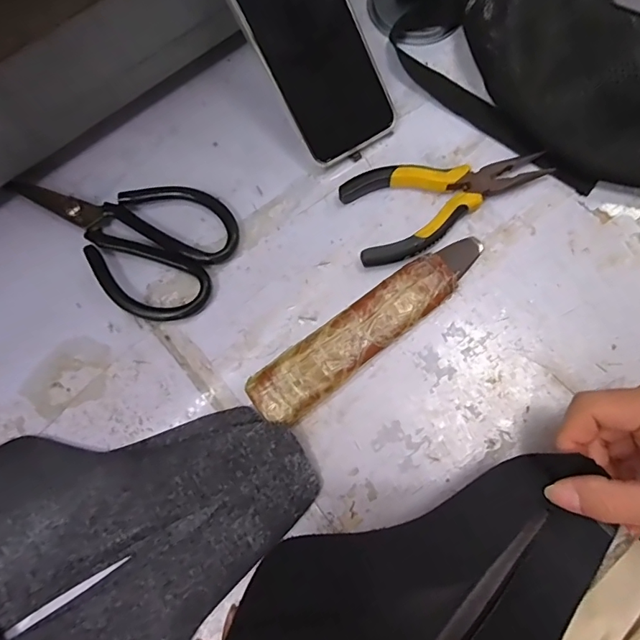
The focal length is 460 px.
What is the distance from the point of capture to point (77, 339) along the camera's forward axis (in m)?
0.339

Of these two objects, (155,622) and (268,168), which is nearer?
(155,622)

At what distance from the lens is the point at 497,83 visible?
1.116 ft

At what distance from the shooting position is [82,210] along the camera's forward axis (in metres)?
0.349

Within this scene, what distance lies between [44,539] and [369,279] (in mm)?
263

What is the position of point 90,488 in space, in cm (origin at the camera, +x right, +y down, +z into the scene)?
(-14.3, 10.6, 30.2)

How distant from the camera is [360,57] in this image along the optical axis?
0.336m

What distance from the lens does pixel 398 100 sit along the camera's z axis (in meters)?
0.367

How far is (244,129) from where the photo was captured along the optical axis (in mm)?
373

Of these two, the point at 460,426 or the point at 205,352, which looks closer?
the point at 460,426

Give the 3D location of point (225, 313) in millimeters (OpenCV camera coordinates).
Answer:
(-66, -4, 335)

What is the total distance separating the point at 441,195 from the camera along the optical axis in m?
0.342

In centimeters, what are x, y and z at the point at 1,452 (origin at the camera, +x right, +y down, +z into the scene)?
(-20.7, 8.7, 31.9)

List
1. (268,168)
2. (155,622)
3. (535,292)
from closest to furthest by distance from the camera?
(155,622) < (535,292) < (268,168)

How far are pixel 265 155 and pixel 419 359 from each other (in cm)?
19.9

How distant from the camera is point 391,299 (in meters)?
0.307

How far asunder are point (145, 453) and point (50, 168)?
0.237 m

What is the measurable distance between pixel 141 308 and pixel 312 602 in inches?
8.47

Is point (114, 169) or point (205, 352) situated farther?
point (114, 169)

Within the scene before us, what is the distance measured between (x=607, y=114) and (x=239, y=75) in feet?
0.936

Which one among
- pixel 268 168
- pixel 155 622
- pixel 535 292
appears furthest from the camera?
pixel 268 168

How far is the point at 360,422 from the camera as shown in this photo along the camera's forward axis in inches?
12.05
